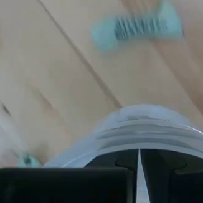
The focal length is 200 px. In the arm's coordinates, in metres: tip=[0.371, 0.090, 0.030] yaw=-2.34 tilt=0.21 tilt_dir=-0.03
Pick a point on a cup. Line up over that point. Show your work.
Cup: at (146, 135)
Going straight down, the gripper lands at: (140, 106)
Gap right in the image ≈ 0.004 m
Gap up in the image ≈ 0.004 m
Image right, in the arm's axes = (cos(yaw), sin(yaw)) = (cos(-2.34), sin(-2.34)) = (-0.696, -0.718)
Image up, in the arm's axes = (-sin(yaw), cos(yaw)) = (0.718, -0.696)
Move = gap right × image right + gap up × image up = 0.004 × (-0.696, -0.718) + 0.004 × (0.718, -0.696) = (0.000, -0.006) m
Target = tip + move = (0.371, 0.090) + (0.000, -0.006) = (0.371, 0.084) m
Distance to move = √(0.000² + (-0.006)²) = 0.006 m
Lined up before moving (within 0.02 m)? 0.006 < 0.02, so yes
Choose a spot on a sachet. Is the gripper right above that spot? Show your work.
Sachet: at (136, 26)
Going straight down, the gripper lands at: (140, 106)
Gap right in the image ≈ -0.005 m
Gap up in the image ≈ 0.057 m
Image right, in the arm's axes = (cos(yaw), sin(yaw)) = (cos(-2.34), sin(-2.34)) = (-0.696, -0.718)
Image up, in the arm's axes = (-sin(yaw), cos(yaw)) = (0.718, -0.696)
Move = gap right × image right + gap up × image up = -0.005 × (-0.696, -0.718) + 0.057 × (0.718, -0.696) = (0.044, -0.036) m
Target = tip + move = (0.371, 0.090) + (0.044, -0.036) = (0.415, 0.054) m
Distance to move = √(0.044² + (-0.036)²) = 0.057 m
Lined up (within 0.02 m)? 0.057 ≥ 0.02, so no
